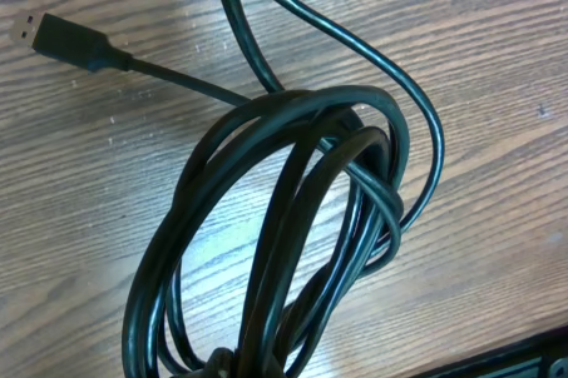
Does the USB plug at 63,39 surpass 1.2 inches in width? Reply YES or NO. NO.
How far back from the lens is the USB plug at 63,39? 6.8 inches.
